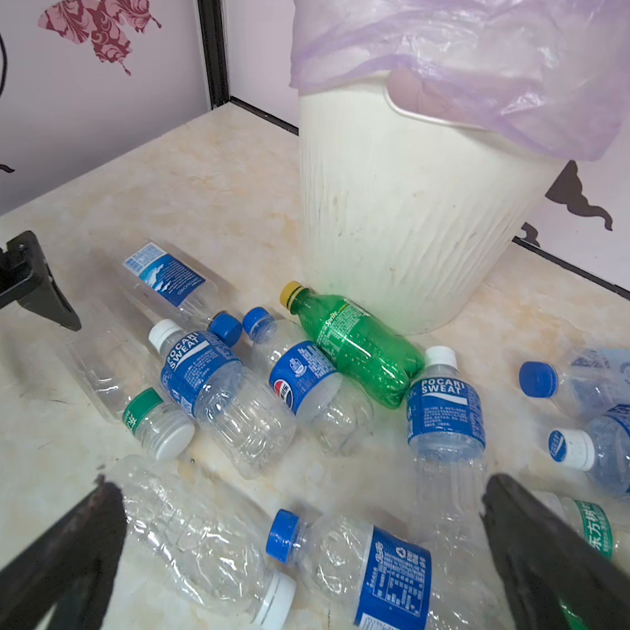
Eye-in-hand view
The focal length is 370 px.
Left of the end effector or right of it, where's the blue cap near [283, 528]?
Left, as far as I can tell.
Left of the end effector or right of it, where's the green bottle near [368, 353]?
Right, as far as I can tell.
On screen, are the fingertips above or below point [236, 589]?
The fingertips appear above point [236, 589] in the shot.
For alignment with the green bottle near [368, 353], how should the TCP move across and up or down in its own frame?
The gripper should go 6.4 cm right and 12.2 cm down.
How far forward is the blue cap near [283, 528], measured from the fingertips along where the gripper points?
That'd be 10.8 cm.
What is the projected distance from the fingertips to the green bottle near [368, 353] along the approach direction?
Roughly 22.2 cm.
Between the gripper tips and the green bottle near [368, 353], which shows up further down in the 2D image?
The gripper tips are further down in the 2D image.
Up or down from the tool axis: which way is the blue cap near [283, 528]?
In the gripper frame, pointing straight at the blue cap near [283, 528] requires the gripper to move down.
